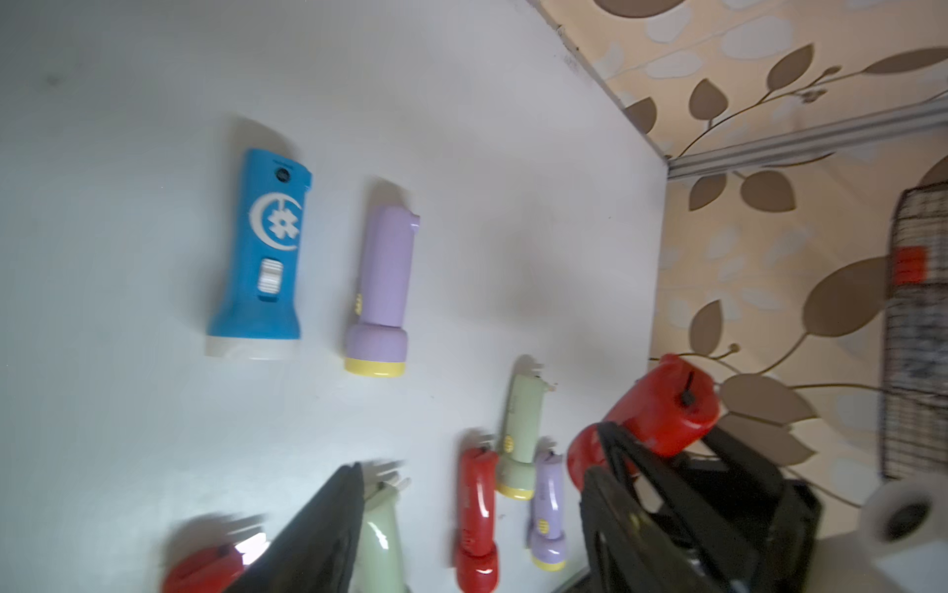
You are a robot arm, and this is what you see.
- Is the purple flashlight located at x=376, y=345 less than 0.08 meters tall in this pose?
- yes
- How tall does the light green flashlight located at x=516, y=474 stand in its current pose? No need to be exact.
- 0.04 meters
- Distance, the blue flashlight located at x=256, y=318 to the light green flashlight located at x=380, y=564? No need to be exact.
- 0.20 meters
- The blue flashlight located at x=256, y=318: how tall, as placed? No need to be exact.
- 0.04 meters
